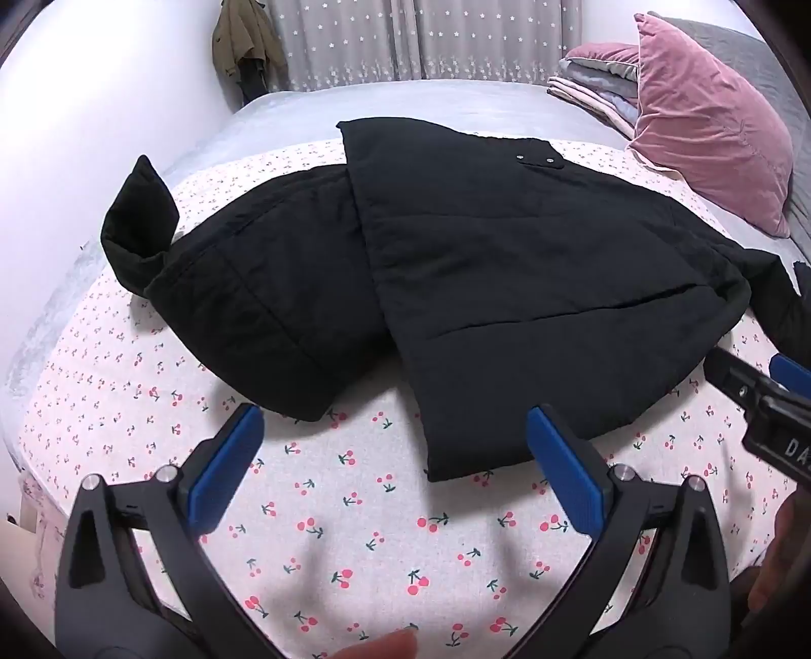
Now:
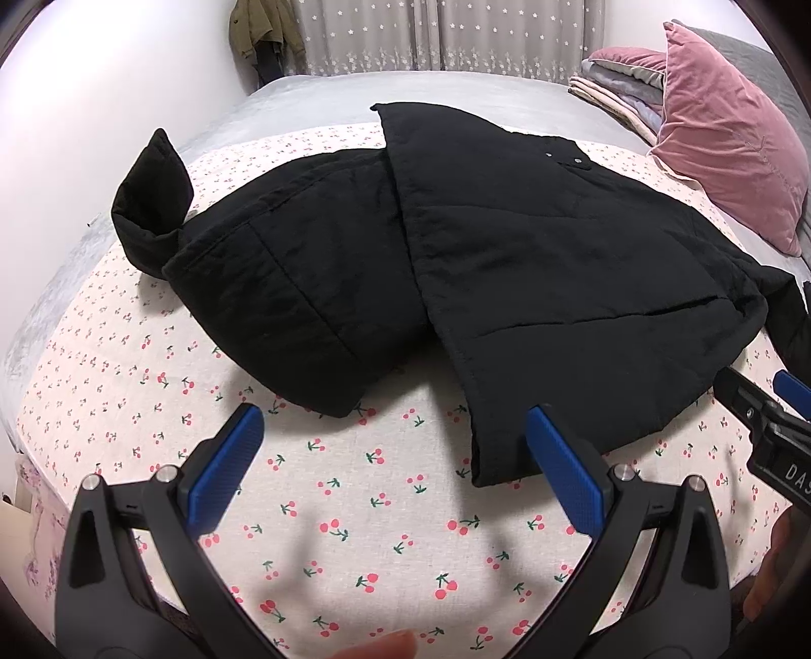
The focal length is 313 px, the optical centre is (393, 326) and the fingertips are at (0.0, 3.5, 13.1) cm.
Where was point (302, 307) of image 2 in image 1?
[266, 319]
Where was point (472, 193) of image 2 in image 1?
[428, 202]
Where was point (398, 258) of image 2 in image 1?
[357, 269]
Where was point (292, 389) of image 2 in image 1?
[264, 395]
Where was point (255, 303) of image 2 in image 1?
[225, 317]
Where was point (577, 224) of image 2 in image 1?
[539, 223]
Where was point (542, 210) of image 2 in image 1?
[501, 212]
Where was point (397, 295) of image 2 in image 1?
[354, 304]
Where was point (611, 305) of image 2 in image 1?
[575, 300]
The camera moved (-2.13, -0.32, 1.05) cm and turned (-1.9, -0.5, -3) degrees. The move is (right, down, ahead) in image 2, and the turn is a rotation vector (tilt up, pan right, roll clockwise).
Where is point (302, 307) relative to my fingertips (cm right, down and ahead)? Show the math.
Same point in image 1: (266, 319)
Lens distortion: too large to triangulate
Depth by eye ≈ 14.4 cm
Right of the camera = (x − centre x) × depth / focal length = (302 − 393) × 14.4 / 313 = -4.2 cm
Down from the camera = (y − centre y) × depth / focal length = (307 − 326) × 14.4 / 313 = -0.9 cm
Offset = (right, down, depth) − fingertips = (-4.2, -0.9, 14.4) − (0.0, 3.5, 13.1) = (-4.2, -4.4, 1.3) cm
Between the fingers? no
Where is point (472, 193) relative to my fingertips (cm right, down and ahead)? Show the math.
Same point in image 1: (428, 202)
Lens distortion: too large to triangulate
Depth by eye ≈ 19.1 cm
Right of the camera ≈ 5.3 cm
Down from the camera ≈ -8.9 cm
Offset = (right, down, depth) − fingertips = (5.3, -8.9, 19.1) − (0.0, 3.5, 13.1) = (5.3, -12.4, 6.0) cm
Between the fingers? no
